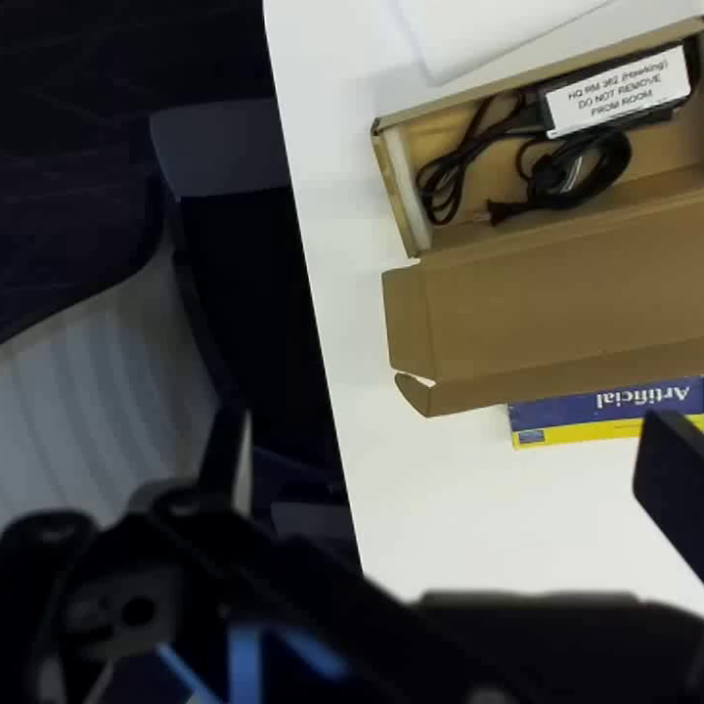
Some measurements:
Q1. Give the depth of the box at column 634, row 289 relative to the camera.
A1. 561 millimeters

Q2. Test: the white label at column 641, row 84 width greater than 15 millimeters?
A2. Yes

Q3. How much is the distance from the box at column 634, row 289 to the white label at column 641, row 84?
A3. 154 millimeters

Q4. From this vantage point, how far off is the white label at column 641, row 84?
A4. 541 millimeters

